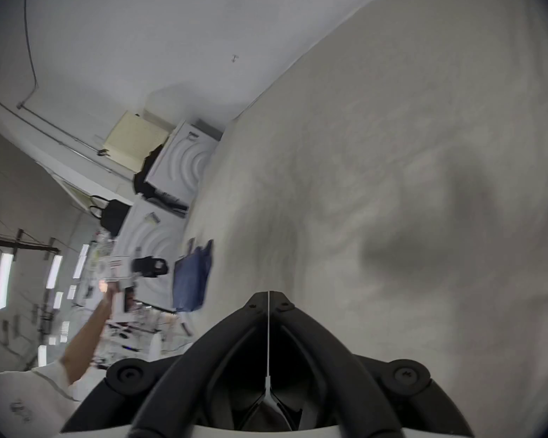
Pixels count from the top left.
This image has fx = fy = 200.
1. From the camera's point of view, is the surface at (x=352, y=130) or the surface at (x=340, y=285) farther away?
The surface at (x=352, y=130).
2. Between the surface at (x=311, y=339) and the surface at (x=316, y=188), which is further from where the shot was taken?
The surface at (x=316, y=188).
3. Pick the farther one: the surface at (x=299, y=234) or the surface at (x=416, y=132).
The surface at (x=299, y=234).
